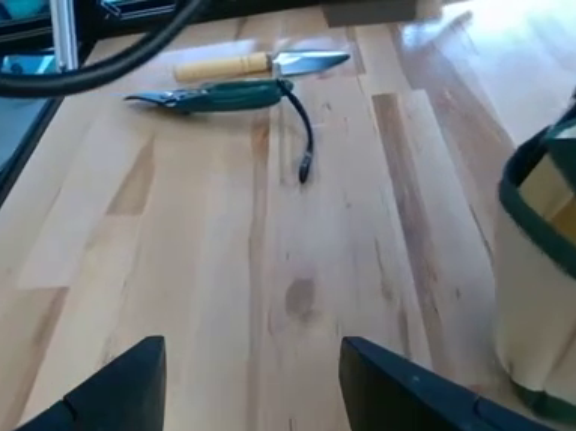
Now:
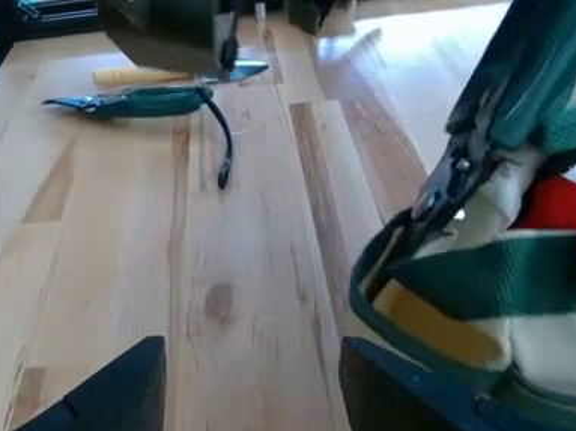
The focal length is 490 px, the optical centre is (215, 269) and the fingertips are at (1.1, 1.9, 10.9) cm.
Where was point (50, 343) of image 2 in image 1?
[134, 333]
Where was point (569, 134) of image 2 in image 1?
out of view
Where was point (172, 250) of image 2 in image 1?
[252, 244]
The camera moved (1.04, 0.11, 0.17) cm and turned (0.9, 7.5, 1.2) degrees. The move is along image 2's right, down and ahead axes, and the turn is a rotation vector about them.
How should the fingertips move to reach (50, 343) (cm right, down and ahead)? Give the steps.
Match in image 1: (134, 333)
Lens distortion: small, but there's too little parallax to triangulate reliably
Depth ≈ 28.3 cm
Right of the camera = (x - centre x) × depth / focal length = (50 - 215) × 28.3 / 490 = -9.5 cm
Down from the camera = (y - centre y) × depth / focal length = (343 - 269) × 28.3 / 490 = 4.3 cm
From the fingertips = (right, down, depth) - fingertips = (-9.5, 4.3, 28.3) - (1.1, 1.9, 10.9) = (-10.6, 2.4, 17.4) cm
Is that point where the fingertips would close? no
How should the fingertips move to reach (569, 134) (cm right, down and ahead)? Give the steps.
Match in image 1: out of view, so can't triangulate
Depth ≈ 13.7 cm
Right of the camera = (x - centre x) × depth / focal length = (569 - 215) × 13.7 / 490 = 9.9 cm
Down from the camera = (y - centre y) × depth / focal length = (134 - 269) × 13.7 / 490 = -3.8 cm
From the fingertips = (right, down, depth) - fingertips = (9.9, -3.8, 13.7) - (1.1, 1.9, 10.9) = (8.8, -5.7, 2.8) cm
Is that point where the fingertips would close? no
